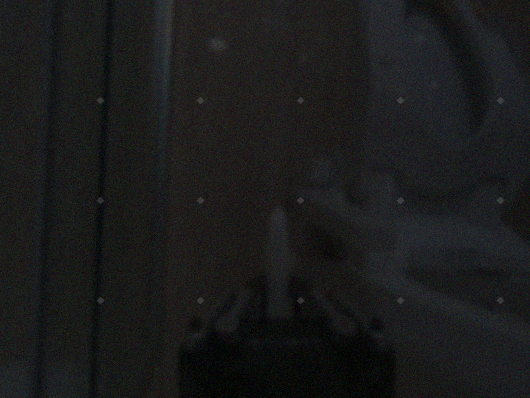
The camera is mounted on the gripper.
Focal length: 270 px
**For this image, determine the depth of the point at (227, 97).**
81.9 cm

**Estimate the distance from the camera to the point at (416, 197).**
56.6 cm

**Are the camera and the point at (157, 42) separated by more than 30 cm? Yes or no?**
Yes

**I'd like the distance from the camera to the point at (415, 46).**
63.1 cm

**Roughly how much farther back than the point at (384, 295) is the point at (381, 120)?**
12.0 cm

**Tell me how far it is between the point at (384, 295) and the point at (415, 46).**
48.3 cm

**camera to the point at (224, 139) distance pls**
81.5 cm

